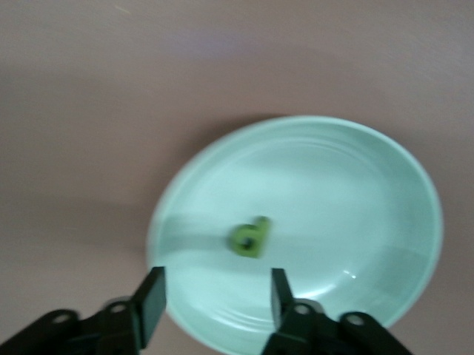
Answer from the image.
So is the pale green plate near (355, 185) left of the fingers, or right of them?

right

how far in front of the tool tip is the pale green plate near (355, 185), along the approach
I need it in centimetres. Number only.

4.2

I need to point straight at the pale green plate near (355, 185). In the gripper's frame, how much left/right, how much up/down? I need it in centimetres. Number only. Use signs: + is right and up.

(9.3, 5.0)

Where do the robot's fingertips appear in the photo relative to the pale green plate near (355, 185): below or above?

below

